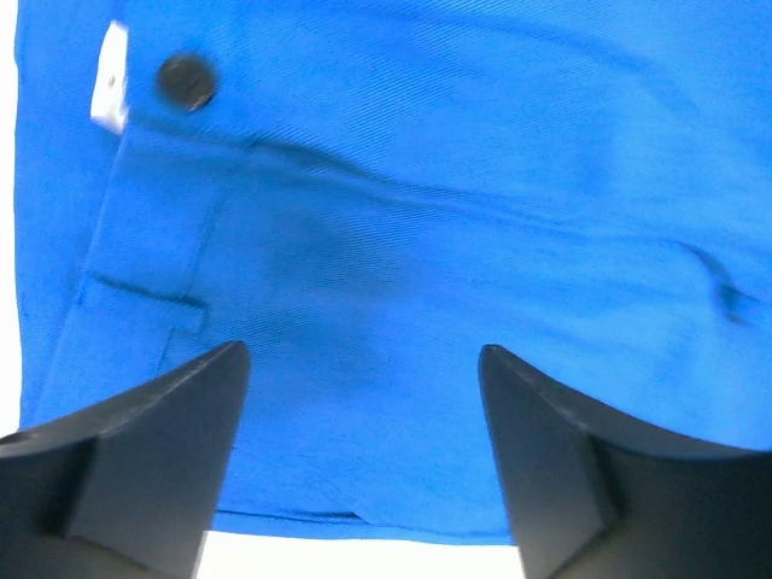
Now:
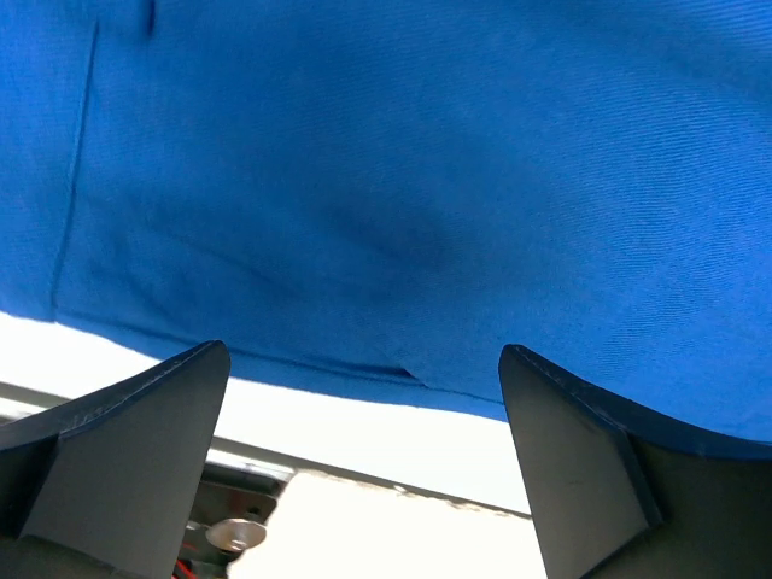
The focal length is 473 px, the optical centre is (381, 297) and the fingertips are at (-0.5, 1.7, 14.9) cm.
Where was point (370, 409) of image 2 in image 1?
[331, 546]
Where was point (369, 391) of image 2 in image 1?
[330, 531]
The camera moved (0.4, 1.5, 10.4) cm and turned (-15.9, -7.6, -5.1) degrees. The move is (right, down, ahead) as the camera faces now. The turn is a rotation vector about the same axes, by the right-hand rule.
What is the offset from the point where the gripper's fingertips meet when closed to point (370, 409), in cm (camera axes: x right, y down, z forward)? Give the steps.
In image 1: (331, 546)
Lens distortion: small, but the point shifts too little to triangulate reliably
Depth by eye ≈ 20.9 cm
Right of the camera = (x - centre x) × depth / focal length = (370 - 381) × 20.9 / 473 = -0.5 cm
Down from the camera = (y - centre y) × depth / focal length = (409 - 297) × 20.9 / 473 = 4.9 cm
Offset = (right, down, depth) - fingertips = (-0.5, 4.9, 20.9) - (-0.5, 1.7, 14.9) = (0.0, 3.2, 6.0) cm
Is that point where the fingertips would close? no
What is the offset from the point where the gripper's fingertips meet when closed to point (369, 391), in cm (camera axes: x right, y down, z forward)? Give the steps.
In image 1: (330, 531)
Lens distortion: small, but the point shifts too little to triangulate reliably
Depth by eye ≈ 20.1 cm
Right of the camera = (x - centre x) × depth / focal length = (369 - 381) × 20.1 / 473 = -0.5 cm
Down from the camera = (y - centre y) × depth / focal length = (391 - 297) × 20.1 / 473 = 4.0 cm
Offset = (right, down, depth) - fingertips = (-0.5, 4.0, 20.1) - (-0.5, 1.7, 14.9) = (0.0, 2.3, 5.2) cm
Is that point where the fingertips would close? no
